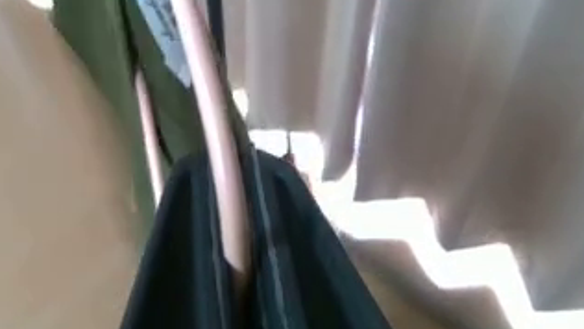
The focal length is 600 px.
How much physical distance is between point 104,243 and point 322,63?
0.561 m

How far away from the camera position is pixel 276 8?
96.9 cm

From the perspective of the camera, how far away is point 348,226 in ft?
3.934

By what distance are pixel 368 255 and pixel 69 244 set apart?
1.963ft

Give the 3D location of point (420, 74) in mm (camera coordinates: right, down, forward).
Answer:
(183, -129, 922)

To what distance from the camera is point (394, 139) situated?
107.3 centimetres

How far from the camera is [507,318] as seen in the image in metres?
1.079

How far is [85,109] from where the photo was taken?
1383 millimetres

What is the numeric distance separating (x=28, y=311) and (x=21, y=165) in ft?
1.196

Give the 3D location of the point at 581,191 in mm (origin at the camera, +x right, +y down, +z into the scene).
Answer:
(415, 41, 951)

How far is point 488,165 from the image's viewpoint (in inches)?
39.66

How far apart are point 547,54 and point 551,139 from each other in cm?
14.5

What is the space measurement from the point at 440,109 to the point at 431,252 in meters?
0.308

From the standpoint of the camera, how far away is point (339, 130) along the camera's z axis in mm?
1125

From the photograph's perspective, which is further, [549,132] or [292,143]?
[292,143]

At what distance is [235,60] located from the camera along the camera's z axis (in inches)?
46.98

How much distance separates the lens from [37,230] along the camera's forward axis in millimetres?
1203

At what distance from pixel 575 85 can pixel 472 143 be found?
0.216 meters

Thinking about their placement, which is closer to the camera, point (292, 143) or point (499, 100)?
point (499, 100)

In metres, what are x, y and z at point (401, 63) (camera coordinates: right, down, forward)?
(0.158, -0.147, 0.931)
